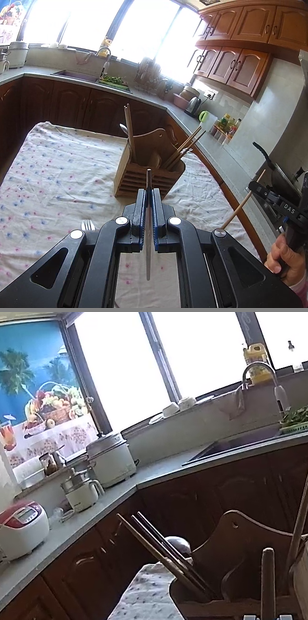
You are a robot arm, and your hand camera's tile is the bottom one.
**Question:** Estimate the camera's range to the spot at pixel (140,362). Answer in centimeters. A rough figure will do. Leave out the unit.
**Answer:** 234

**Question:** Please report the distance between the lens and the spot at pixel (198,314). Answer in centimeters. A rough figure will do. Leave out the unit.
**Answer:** 201

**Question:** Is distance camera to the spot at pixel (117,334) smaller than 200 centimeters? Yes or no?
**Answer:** no

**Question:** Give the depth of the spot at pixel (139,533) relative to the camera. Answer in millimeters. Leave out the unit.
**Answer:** 369

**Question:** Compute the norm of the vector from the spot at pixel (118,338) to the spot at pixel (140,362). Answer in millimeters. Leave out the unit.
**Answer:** 286

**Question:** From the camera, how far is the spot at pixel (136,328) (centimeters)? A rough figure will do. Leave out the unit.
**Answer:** 227

